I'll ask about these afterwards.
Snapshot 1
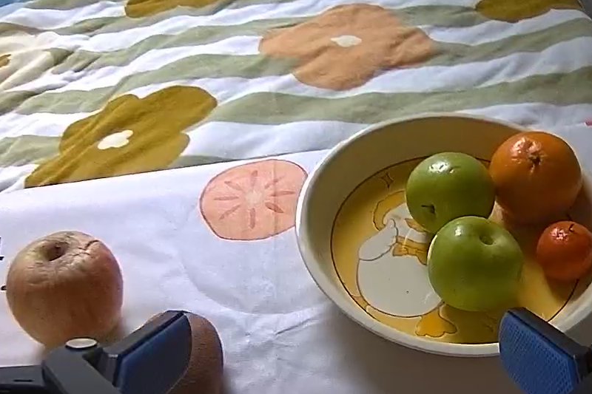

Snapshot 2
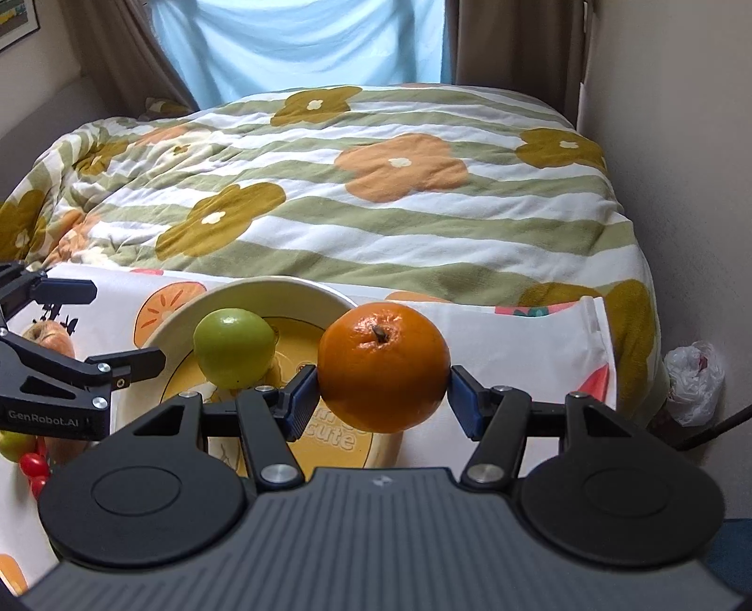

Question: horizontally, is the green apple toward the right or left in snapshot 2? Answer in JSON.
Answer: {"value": "left"}

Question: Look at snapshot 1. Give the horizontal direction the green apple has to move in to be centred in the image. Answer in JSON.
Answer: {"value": "left"}

